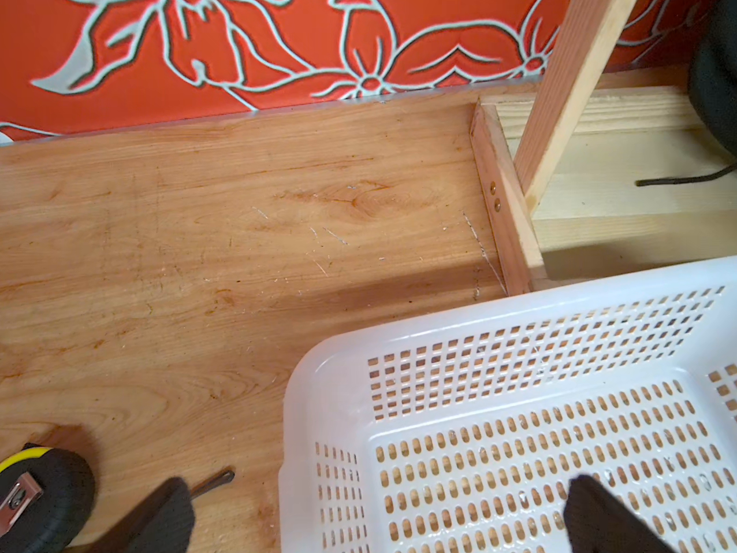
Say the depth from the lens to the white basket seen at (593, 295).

About 0.239 metres

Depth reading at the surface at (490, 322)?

About 0.236 metres

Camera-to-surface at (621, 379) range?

About 0.310 metres

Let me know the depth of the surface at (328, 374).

About 0.234 metres

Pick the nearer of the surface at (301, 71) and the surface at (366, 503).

The surface at (366, 503)

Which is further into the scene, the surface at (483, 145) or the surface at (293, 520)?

The surface at (483, 145)

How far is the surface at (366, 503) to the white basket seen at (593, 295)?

About 0.197 metres

